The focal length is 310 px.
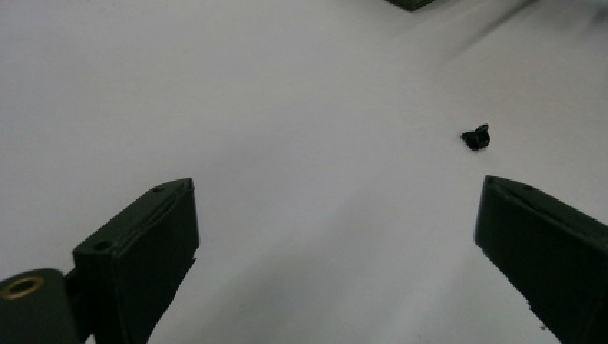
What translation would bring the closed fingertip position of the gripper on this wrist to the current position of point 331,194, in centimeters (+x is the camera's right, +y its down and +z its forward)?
(0.5, 0.4, 5.2)

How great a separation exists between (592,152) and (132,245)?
0.845 ft

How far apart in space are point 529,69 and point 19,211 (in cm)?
35.2

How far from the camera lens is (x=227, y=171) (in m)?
0.17

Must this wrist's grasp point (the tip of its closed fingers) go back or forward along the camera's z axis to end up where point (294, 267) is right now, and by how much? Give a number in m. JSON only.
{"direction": "forward", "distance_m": 0.026}

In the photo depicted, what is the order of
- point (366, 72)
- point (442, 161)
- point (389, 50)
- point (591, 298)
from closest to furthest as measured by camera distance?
point (591, 298) < point (442, 161) < point (366, 72) < point (389, 50)

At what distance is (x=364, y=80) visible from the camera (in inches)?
8.95

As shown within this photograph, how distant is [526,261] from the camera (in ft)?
0.24

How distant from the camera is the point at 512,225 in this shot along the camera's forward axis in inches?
2.99

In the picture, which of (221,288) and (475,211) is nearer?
(221,288)

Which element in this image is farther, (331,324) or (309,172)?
(309,172)

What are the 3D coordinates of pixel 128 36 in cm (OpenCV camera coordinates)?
(-14.0, -10.8, 24.6)

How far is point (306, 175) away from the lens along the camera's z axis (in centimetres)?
17.2

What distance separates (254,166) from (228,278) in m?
0.06

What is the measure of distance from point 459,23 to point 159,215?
322 millimetres

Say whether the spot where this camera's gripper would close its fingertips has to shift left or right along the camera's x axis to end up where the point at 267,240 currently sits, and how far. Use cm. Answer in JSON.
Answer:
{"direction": "left", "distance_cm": 2.7}

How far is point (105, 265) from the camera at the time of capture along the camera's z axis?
0.194 feet

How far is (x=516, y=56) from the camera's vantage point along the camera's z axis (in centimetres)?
26.3

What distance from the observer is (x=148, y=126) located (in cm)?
18.7

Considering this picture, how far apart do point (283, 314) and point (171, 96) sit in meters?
0.15

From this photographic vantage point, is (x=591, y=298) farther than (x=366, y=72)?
No

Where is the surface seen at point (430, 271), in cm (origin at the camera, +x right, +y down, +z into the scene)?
(5.8, 4.6, 14.2)

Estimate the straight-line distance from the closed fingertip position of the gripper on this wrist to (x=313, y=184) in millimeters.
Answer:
55

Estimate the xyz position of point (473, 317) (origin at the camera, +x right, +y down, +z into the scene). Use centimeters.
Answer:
(7.2, 6.2, 13.1)

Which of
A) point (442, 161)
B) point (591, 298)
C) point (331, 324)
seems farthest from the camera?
point (442, 161)

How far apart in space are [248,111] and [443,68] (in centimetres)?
15.8

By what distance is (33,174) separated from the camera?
16.2 centimetres
